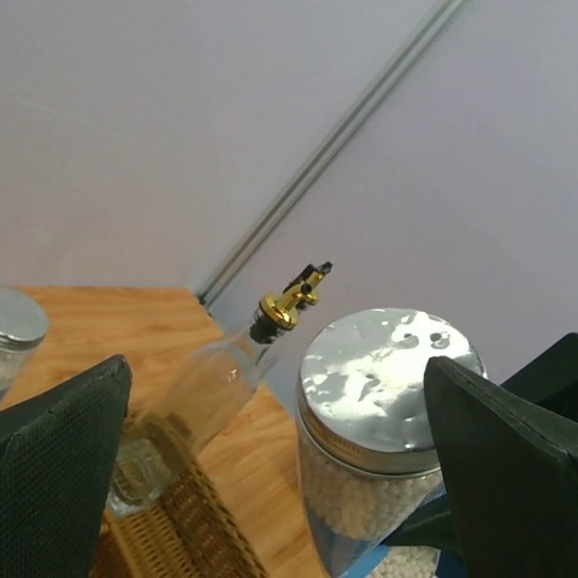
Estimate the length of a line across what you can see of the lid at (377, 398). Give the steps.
Physical size ~ 5.4 cm
Edges: (346, 462), (420, 312)
Apparent size = sqrt((420 - 346)**2 + (462 - 312)**2) = 167 px
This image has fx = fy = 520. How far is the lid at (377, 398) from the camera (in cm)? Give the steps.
Depth = focal length * physical size / apparent size = 520 * 5.4 / 167 = 16.8 cm
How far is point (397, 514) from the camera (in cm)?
17.2
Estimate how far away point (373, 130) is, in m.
0.872
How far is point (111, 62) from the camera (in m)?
0.508
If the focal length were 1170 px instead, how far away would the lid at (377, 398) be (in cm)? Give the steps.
Depth = focal length * physical size / apparent size = 1170 * 5.4 / 167 = 37.8 cm
